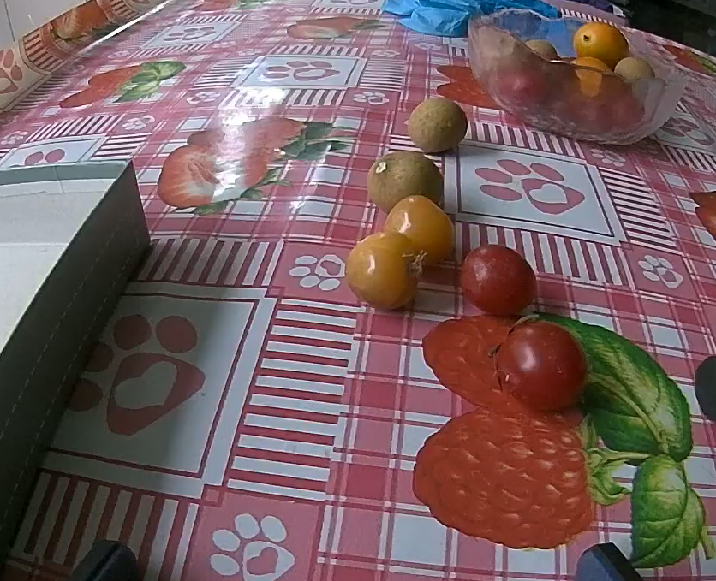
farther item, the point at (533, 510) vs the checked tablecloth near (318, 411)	checked tablecloth near (318, 411)
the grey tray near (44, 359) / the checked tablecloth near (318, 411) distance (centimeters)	7.5
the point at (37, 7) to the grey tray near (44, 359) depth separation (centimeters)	108.8
